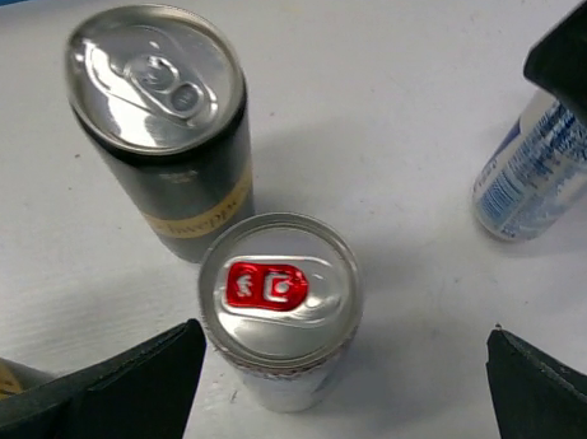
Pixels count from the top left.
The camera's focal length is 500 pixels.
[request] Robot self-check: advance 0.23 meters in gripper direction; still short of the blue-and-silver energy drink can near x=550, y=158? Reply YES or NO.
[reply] NO.
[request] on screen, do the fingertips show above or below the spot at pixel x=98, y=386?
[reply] Above.
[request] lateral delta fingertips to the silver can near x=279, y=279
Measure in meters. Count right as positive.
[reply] -0.020
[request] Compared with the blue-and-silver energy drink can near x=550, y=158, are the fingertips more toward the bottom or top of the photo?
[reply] Bottom.
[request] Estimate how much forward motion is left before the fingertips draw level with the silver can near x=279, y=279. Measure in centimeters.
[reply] 1.6
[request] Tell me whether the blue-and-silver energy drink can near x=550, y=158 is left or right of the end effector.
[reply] right
